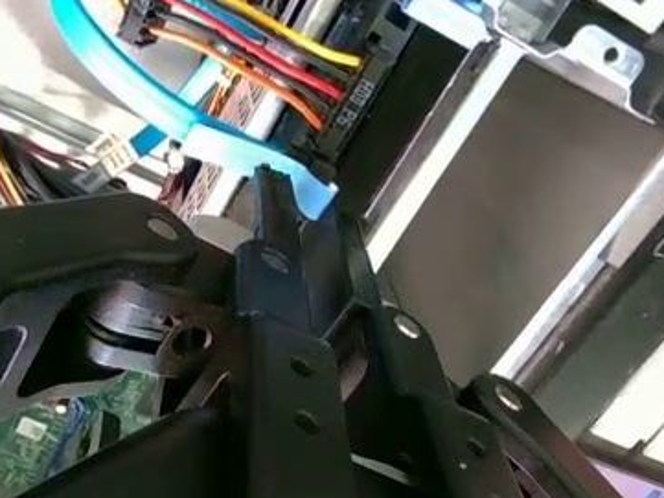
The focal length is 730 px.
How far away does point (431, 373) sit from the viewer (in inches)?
4.44

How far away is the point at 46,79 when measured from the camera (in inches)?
11.73

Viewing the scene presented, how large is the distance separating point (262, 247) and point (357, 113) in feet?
0.170

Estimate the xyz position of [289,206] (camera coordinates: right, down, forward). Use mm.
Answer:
(-8, -8, 137)

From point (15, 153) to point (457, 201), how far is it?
0.166m

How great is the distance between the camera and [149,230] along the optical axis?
10.6 centimetres

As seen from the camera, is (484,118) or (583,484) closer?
(583,484)

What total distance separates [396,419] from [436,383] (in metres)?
0.012

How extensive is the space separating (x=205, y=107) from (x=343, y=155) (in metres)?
0.092

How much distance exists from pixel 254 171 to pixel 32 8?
7.31 inches

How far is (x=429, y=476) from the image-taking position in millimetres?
90

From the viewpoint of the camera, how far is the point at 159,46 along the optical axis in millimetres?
299

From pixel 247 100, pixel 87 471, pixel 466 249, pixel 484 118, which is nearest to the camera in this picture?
pixel 87 471

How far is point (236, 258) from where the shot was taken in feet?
0.374

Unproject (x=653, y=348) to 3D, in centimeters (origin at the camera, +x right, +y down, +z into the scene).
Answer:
(7.4, 2.3, 17.7)

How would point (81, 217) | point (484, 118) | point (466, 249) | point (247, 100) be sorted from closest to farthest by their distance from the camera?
point (81, 217) → point (247, 100) → point (466, 249) → point (484, 118)

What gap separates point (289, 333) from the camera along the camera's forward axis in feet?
0.318

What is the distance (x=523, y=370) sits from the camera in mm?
182

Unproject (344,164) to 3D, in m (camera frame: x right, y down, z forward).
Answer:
(0.003, -0.019, 0.170)

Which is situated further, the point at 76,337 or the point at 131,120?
the point at 131,120

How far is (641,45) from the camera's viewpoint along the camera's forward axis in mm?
161

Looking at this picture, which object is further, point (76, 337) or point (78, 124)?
point (78, 124)

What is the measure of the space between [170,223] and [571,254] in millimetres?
135
